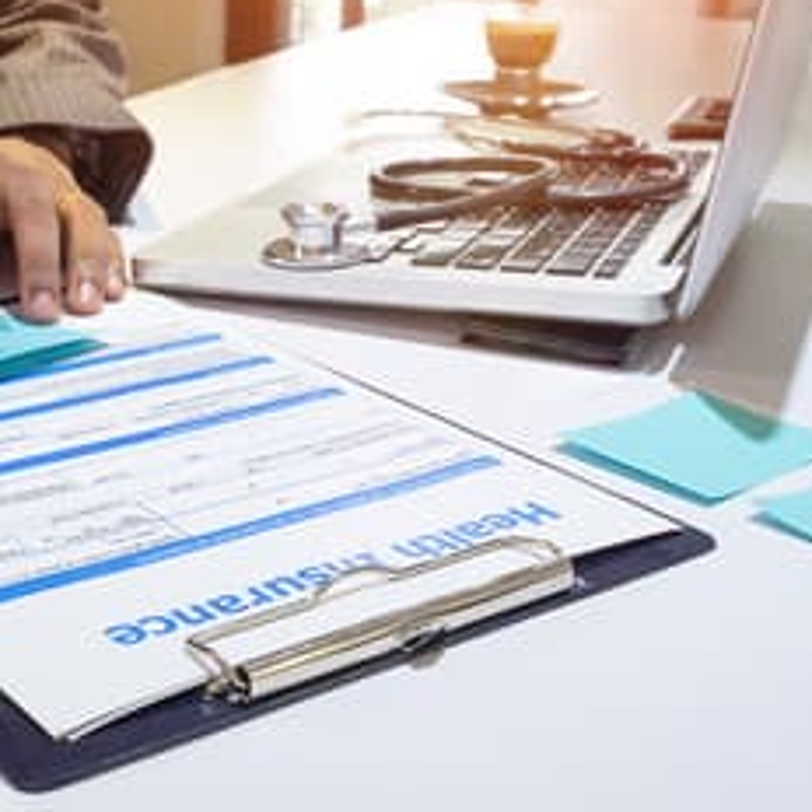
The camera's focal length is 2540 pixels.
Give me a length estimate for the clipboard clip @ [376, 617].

The length of the clipboard clip @ [376, 617] is about 11.6 cm.

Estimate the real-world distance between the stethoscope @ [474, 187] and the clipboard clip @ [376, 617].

As the crow flies, the stethoscope @ [474, 187] to the clipboard clip @ [376, 617] is 45.0 cm.

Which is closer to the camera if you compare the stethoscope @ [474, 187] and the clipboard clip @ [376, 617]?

Of the stethoscope @ [474, 187] and the clipboard clip @ [376, 617], the camera is closer to the clipboard clip.

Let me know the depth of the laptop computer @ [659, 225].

The laptop computer @ [659, 225] has a depth from the camera of 112.1 cm.

